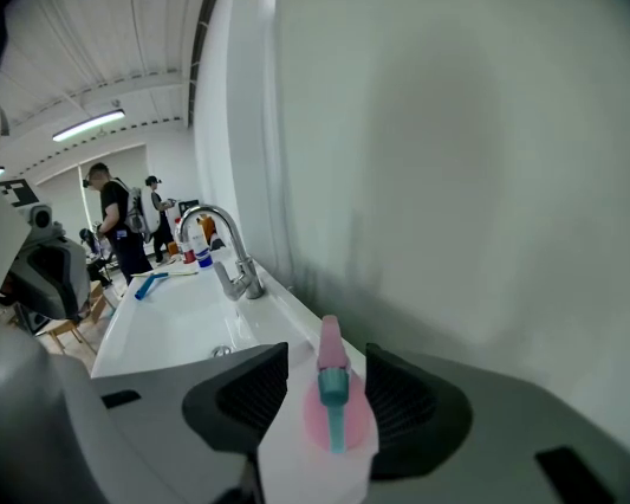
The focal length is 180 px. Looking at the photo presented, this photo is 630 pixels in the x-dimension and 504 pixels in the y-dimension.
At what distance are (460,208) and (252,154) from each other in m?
0.69

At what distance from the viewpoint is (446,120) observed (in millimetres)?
206

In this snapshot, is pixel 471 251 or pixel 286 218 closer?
pixel 471 251

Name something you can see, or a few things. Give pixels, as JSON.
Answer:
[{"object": "spray bottle", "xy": [335, 412]}]

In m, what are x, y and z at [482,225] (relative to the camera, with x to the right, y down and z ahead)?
(0.264, -0.043, 0.213)

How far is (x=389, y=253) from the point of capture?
15.24 inches

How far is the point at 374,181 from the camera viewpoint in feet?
1.19

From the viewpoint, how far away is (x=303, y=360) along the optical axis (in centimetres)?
30.7

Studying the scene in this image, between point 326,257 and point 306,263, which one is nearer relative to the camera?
point 326,257

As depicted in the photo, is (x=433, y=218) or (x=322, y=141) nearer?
(x=433, y=218)

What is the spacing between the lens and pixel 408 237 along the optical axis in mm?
335

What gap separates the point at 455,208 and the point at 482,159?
0.300 ft

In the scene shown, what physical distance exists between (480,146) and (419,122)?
114mm

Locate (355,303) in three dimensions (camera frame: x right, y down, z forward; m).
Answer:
(0.126, 0.164, 0.543)

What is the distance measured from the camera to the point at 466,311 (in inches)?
10.33

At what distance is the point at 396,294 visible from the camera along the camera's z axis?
39.9cm

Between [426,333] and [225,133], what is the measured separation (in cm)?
91.6

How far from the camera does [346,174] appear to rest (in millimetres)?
420
